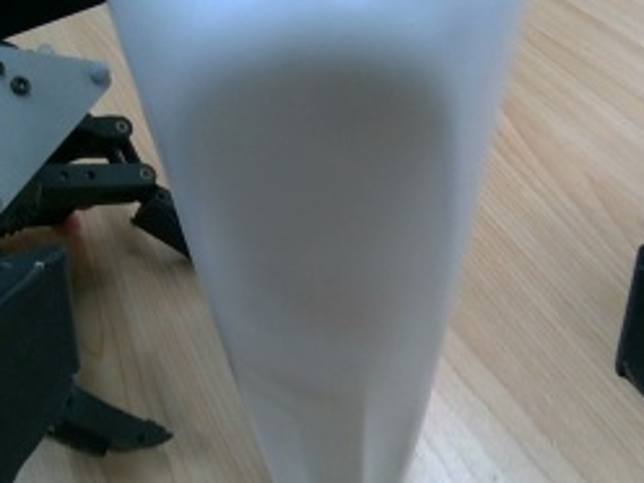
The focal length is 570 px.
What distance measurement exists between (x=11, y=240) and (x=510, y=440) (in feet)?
0.66

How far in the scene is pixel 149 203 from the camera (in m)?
0.23

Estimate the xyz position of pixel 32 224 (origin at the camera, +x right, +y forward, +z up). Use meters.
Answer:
(-0.114, 0.217, 0.007)

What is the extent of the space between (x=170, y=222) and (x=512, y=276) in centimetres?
14.7

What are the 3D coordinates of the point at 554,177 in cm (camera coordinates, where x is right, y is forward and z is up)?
(11.1, 27.6, 3.1)

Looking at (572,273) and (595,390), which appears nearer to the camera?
(595,390)

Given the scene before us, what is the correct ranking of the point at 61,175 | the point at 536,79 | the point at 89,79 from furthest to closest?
the point at 536,79
the point at 61,175
the point at 89,79

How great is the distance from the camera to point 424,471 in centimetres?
20.1

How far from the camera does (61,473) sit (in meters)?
0.20

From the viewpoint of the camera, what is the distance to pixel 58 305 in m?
0.08

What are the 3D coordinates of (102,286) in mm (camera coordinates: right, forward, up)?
(-99, 251, -20)

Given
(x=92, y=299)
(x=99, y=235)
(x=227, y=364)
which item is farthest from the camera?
(x=99, y=235)

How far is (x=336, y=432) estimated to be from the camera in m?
0.12

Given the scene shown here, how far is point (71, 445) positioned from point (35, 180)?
0.299 feet

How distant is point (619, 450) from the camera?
20.3cm

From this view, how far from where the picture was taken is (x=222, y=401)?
218mm

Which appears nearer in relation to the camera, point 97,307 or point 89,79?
point 89,79

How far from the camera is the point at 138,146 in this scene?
0.990 feet

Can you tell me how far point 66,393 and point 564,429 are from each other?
0.18m

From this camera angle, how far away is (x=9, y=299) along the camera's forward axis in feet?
0.22

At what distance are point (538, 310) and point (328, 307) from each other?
0.17 meters

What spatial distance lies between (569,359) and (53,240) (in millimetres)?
214

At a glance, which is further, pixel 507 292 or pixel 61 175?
pixel 507 292
